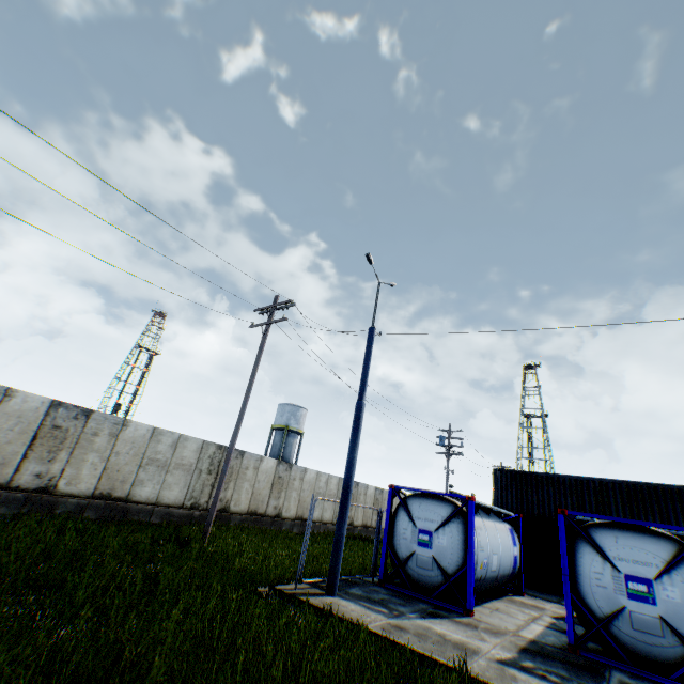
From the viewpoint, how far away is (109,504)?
12820 mm

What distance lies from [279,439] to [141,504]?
3137 centimetres

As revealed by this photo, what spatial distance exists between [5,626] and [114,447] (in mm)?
9827

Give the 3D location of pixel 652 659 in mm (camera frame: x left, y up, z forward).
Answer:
(-6653, -6813, 7328)

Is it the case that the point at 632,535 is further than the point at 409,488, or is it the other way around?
the point at 409,488

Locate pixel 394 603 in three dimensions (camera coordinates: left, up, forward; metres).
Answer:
(-1.41, -6.95, 9.10)

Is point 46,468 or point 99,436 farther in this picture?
point 99,436

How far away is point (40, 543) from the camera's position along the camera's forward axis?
8086mm

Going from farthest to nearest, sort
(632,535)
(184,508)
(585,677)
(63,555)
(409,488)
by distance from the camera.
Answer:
1. (184,508)
2. (409,488)
3. (632,535)
4. (63,555)
5. (585,677)

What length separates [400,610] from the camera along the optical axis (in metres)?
8.51

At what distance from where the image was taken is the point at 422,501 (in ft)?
37.6

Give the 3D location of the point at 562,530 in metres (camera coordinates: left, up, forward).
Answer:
(-5.78, -4.94, 8.96)

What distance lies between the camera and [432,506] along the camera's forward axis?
36.8ft

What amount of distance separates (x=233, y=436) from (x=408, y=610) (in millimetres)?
7618

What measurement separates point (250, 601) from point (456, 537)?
6.44m

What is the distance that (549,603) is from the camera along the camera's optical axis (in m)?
13.4

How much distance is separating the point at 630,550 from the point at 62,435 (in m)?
17.2

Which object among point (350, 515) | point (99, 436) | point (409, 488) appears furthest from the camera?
point (350, 515)

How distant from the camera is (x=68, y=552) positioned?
25.3 ft

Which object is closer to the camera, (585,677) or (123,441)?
(585,677)

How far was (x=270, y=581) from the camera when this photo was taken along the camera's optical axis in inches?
352

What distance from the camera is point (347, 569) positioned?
465 inches

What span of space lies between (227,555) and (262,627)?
4965 mm
